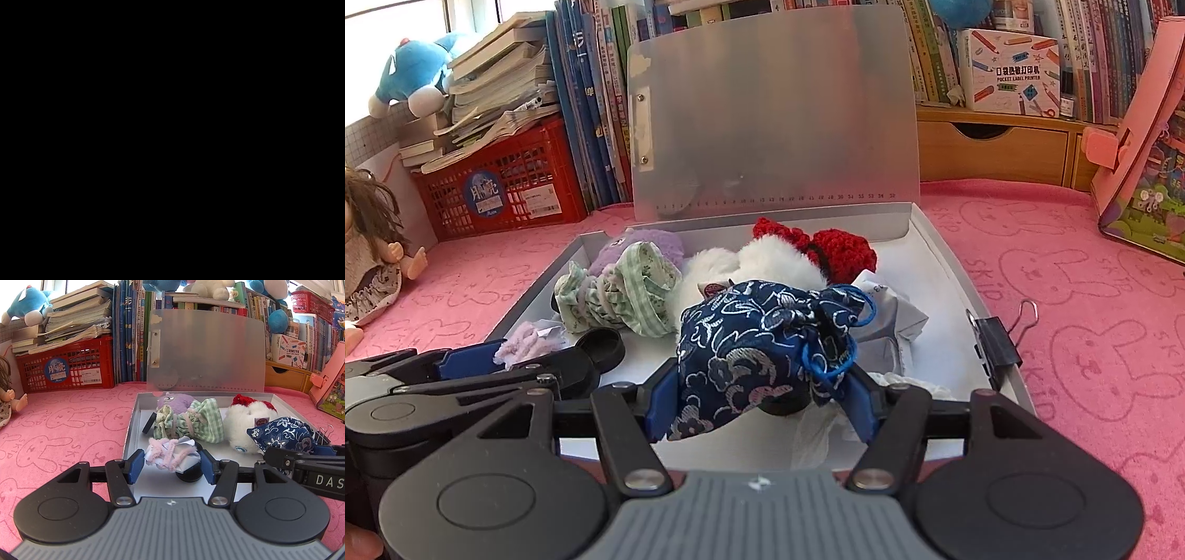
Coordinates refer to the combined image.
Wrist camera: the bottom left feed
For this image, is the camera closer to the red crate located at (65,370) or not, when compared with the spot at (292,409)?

no

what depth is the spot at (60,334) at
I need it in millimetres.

305 mm

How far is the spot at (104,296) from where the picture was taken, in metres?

0.300 m

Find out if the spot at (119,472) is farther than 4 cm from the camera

yes

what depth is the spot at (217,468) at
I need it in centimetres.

10.3 cm

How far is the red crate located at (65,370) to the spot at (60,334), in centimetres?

11.1 cm

